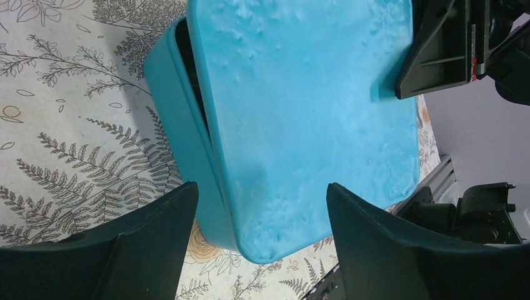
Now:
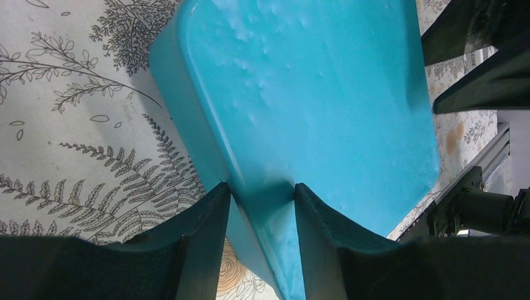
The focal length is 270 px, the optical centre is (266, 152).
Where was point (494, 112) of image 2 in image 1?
[434, 144]
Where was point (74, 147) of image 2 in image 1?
[96, 122]
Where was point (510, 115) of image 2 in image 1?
[450, 149]
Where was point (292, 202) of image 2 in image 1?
moved
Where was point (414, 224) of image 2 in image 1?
hidden
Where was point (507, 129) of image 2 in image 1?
[449, 160]
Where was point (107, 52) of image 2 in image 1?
[125, 63]
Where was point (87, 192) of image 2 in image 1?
[101, 156]
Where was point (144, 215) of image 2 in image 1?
[142, 181]
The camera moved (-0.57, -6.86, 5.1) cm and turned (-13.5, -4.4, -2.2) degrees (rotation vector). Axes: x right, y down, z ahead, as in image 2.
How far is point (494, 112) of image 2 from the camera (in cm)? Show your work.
Match in image 1: (434, 144)
Lens distortion: small
Without the rotation = (434, 144) rotated by (13.5, 4.4, 2.2) degrees = (472, 84)
Disparity in y = 84 - 112 = -28 px
Pixels from centre = 84 - 152 = -68 px
Depth = (focal length * move down - pixels from centre * move ahead) / disparity = (270 * (-6.86) - (-68) * 5.1) / (-28) = (-1852.2 - (-346.8)) / (-28) = -1505.4 / (-28) = 53.8 cm
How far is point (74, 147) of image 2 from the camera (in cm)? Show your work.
Match in image 1: (96, 122)
Lens distortion: small
Without the rotation = (96, 122) rotated by (13.5, 4.4, 2.2) degrees = (118, 51)
Disparity in y = 51 - 147 = -96 px
Pixels from centre = 51 - 152 = -101 px
Depth = (focal length * move down - pixels from centre * move ahead) / disparity = (270 * (-6.86) - (-101) * 5.1) / (-96) = (-1852.2 - (-515.1)) / (-96) = -1337.1 / (-96) = 13.9 cm
